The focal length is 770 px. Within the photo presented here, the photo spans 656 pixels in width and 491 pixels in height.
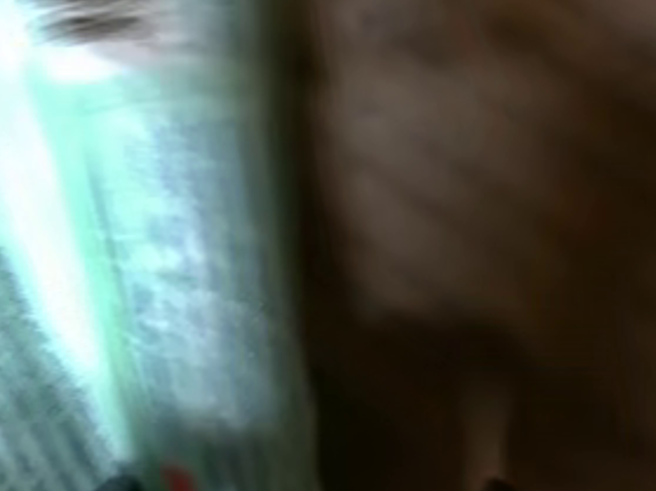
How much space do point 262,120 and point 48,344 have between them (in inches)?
1.74

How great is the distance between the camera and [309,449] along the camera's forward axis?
0.343 ft

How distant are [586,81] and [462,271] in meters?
0.028

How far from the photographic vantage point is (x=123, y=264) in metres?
0.098

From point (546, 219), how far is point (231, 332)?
1.66 inches

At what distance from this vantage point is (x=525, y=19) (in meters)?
0.090

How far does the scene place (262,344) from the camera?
0.323 ft

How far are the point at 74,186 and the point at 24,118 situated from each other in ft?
0.039

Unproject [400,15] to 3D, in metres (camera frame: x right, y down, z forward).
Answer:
(0.009, -0.028, 0.093)

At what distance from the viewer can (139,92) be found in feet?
0.311

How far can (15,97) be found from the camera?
10.1cm

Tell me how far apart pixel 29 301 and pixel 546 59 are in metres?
0.076

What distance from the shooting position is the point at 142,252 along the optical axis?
0.097 meters

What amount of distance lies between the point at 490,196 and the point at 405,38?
0.88 inches

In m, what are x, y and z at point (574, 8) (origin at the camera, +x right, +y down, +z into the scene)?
(0.029, -0.028, 0.089)

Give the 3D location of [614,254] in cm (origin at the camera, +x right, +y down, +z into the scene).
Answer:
(3.5, 0.1, 9.5)

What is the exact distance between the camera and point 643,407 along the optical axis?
100 millimetres

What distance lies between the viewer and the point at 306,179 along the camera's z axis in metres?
0.101
